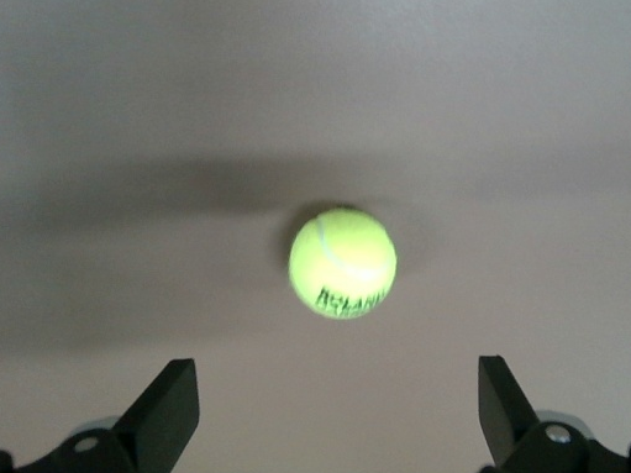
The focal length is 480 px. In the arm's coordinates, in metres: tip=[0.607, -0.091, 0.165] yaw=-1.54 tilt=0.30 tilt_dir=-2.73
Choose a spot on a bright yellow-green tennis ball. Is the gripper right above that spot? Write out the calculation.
Bright yellow-green tennis ball: pixel (343, 257)
Spot straight below the gripper: (321, 185)
Offset right in the image: about 0.010 m
Offset up in the image: about -0.024 m
Image right, in the arm's axes = (cos(yaw), sin(yaw)) = (cos(-1.54), sin(-1.54)) = (0.031, -1.000)
Image up, in the arm's axes = (-sin(yaw), cos(yaw)) = (1.000, 0.031)
Move = offset right * image right + offset up * image up = 0.010 * (0.031, -1.000) + (-0.024) * (1.000, 0.031) = (-0.024, -0.011) m
Goal = tip + move = (0.607, -0.091) + (-0.024, -0.011) = (0.583, -0.102) m
Distance to move = sqrt((-0.024)^2 + (-0.011)^2) = 0.026 m
Lined up (within 0.02 m)? 0.026 >= 0.02, so no
